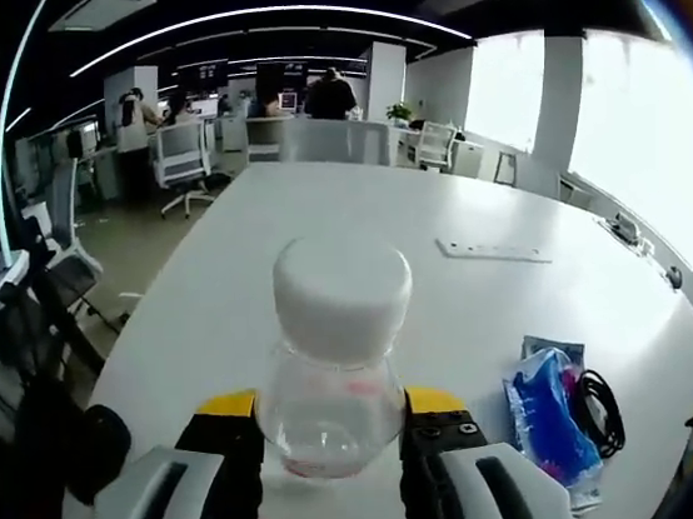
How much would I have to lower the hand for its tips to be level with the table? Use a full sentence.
To bring its tips level with the table, the hand must descend 0.089 m.
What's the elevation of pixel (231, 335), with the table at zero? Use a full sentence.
Relative to the table, the height of pixel (231, 335) is 0.000 m.
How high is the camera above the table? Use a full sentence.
The camera is 0.204 m above the table.
